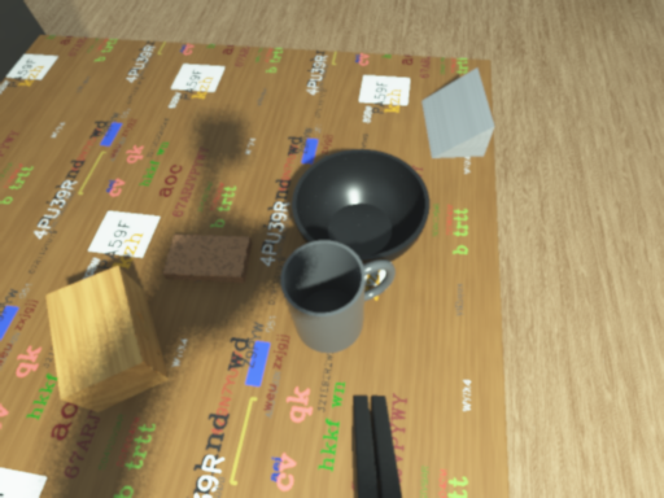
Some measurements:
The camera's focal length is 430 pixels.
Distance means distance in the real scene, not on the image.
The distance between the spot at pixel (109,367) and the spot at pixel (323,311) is 21.0 centimetres.
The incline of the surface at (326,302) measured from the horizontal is 0 degrees.
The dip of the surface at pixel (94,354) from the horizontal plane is 0 degrees.
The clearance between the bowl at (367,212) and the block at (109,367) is 18.2 centimetres.
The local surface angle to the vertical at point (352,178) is 33 degrees.
